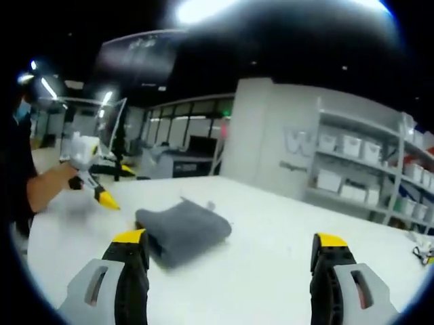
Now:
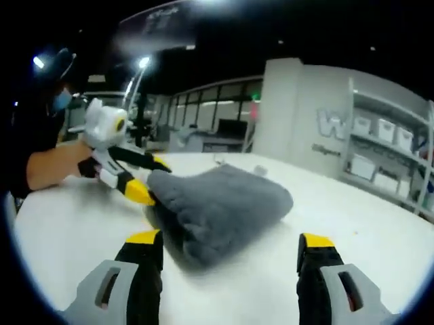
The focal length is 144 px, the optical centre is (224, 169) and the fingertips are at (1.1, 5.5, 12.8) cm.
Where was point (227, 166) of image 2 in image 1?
[187, 201]
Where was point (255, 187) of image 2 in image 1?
[203, 219]
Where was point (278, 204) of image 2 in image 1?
[216, 232]
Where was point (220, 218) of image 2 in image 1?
[180, 239]
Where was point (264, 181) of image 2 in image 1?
[210, 215]
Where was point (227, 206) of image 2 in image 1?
[184, 231]
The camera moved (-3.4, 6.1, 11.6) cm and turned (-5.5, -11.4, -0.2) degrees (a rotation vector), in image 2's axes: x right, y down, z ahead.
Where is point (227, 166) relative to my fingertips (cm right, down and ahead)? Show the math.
Match in image 1: (187, 201)
Lens distortion: too large to triangulate
Estimated depth ≈ 28.7 cm
Right of the camera = (x - centre x) × depth / focal length = (227 - 224) × 28.7 / 144 = 0.6 cm
Down from the camera = (y - centre y) × depth / focal length = (166 - 169) × 28.7 / 144 = -0.6 cm
From the fingertips = (right, down, depth) - fingertips = (0.6, -0.6, 28.7) - (1.1, 5.5, 12.8) = (-0.5, -6.1, 15.9) cm
Is that point where the fingertips would close? no
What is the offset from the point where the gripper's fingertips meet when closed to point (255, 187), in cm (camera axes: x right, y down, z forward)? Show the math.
Match in image 1: (203, 219)
Lens distortion: too large to triangulate
Estimated depth ≈ 20.3 cm
Right of the camera = (x - centre x) × depth / focal length = (255 - 224) × 20.3 / 144 = 4.4 cm
Down from the camera = (y - centre y) × depth / focal length = (187 - 169) × 20.3 / 144 = 2.5 cm
From the fingertips = (right, down, depth) - fingertips = (4.4, 2.5, 20.3) - (1.1, 5.5, 12.8) = (3.3, -3.0, 7.5) cm
Is that point where the fingertips would close? no
